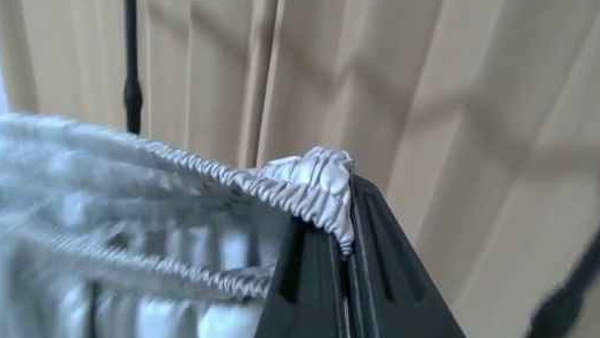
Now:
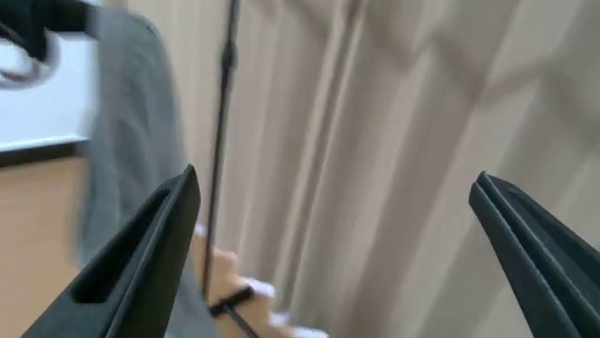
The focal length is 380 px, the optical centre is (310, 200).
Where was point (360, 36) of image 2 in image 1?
[279, 64]
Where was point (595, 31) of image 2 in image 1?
[511, 60]
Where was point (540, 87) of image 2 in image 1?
[464, 116]
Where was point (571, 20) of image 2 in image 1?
[487, 49]
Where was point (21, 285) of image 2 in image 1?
out of view
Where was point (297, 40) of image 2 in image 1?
[215, 67]
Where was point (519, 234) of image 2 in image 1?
on the gripper
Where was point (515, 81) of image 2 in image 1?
[439, 110]
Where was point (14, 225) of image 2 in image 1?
out of view
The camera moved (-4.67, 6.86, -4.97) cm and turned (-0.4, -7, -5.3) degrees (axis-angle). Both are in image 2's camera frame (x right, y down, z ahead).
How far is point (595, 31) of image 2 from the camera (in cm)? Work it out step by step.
Match in image 1: (511, 60)
Lens distortion: small
Without the rotation = (511, 60) rotated by (0.4, 7, 5.3) degrees = (589, 69)
Parallax in y = 69 - 31 = 38 px
Pixels from centre = 69 - 200 = -131 px
Depth = (focal length * move down - pixels from centre * move ahead) / parallax = (380 * 6.86 - (-131) * (-4.97)) / 38 = (2606.8 - 651.07) / 38 = 1955.73 / 38 = 51.5 cm
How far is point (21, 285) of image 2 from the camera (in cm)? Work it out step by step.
Match in image 1: out of view, so can't triangulate
Depth: about 119.2 cm
